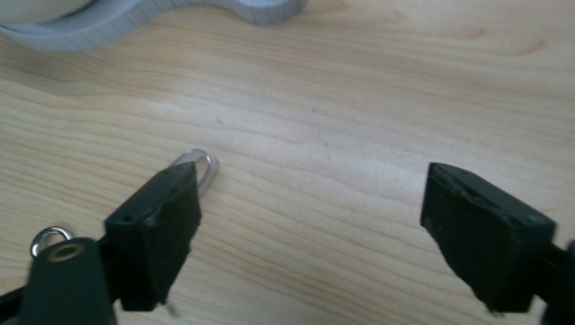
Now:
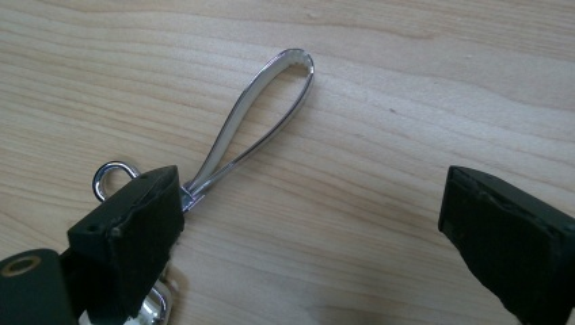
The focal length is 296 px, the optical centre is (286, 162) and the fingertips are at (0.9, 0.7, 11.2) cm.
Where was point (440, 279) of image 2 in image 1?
out of view
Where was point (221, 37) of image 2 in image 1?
[153, 133]
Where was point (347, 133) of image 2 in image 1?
[253, 206]
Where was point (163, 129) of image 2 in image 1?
[99, 201]
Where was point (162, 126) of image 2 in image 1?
[99, 199]
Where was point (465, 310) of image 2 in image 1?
out of view
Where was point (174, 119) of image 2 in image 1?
[109, 194]
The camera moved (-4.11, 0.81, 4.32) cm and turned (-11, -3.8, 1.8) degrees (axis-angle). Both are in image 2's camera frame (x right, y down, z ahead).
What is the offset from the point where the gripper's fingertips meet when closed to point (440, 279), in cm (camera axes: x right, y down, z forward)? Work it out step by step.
Same point in image 1: out of view, so can't triangulate
Estimated depth ≈ 12.4 cm
Right of the camera = (x − centre x) × depth / focal length = (440 − 286) × 12.4 / 296 = 6.5 cm
Down from the camera = (y − centre y) × depth / focal length = (279 − 162) × 12.4 / 296 = 4.9 cm
From the fingertips = (right, down, depth) − fingertips = (6.5, 4.9, 12.4) − (0.9, 0.7, 11.2) = (5.6, 4.2, 1.2) cm
Is that point where the fingertips would close? no
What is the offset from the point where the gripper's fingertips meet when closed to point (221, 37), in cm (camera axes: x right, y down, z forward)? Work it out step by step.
Same point in image 1: (153, 133)
Lens distortion: small
Corrected for the turn = (153, 133) rotated by (11, 3.8, -1.8) degrees = (170, 79)
Disparity in x = 170 − 221 = -51 px
Pixels from centre = 170 − 286 = -116 px
Depth = (focal length × move right − pixels from centre × move ahead) / disparity = (296 × (-4.11) − (-116) × 4.32) / (-51) = (-1216.56 − (-501.12)) / (-51) = -715.44 / (-51) = 14.0 cm
Right of the camera = (x − centre x) × depth / focal length = (221 − 286) × 14.0 / 296 = -3.1 cm
Down from the camera = (y − centre y) × depth / focal length = (37 − 162) × 14.0 / 296 = -5.9 cm
From the fingertips = (right, down, depth) − fingertips = (-3.1, -5.9, 14.0) − (0.9, 0.7, 11.2) = (-4.0, -6.6, 2.8) cm
Is that point where the fingertips would close? no
